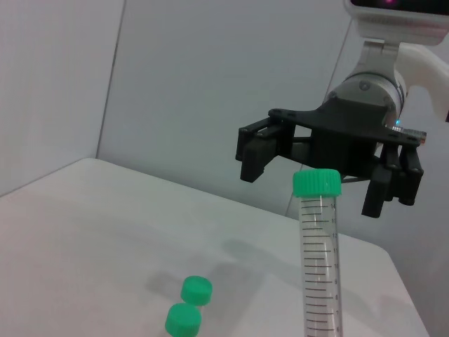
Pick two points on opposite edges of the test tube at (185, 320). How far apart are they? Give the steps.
True size ≈ 1.9 cm
Opposite edges: (166, 320), (200, 320)
Apparent size = 200 - 166 = 34 px
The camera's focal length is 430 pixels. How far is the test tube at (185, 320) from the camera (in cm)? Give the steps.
Depth = focal length * true size / apparent size = 430 * 1.9 / 34 = 24.0 cm
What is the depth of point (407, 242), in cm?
79.7
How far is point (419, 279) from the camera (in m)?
0.81
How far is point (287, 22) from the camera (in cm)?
73.1
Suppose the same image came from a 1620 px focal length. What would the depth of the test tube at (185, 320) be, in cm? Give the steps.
Depth = focal length * true size / apparent size = 1620 * 1.9 / 34 = 90.5 cm
